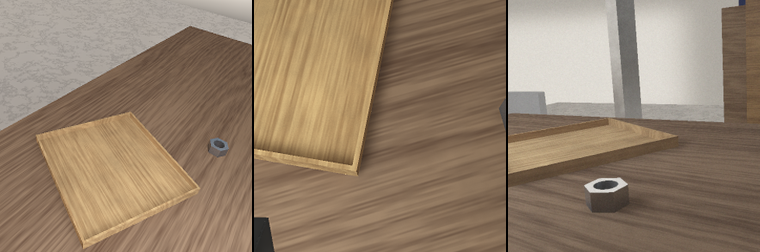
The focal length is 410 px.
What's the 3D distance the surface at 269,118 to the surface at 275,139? 1.9 cm
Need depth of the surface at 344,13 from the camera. 35.5 cm
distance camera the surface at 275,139 31.8 cm
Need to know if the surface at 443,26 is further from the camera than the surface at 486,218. yes
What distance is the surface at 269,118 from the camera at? 32.4 cm
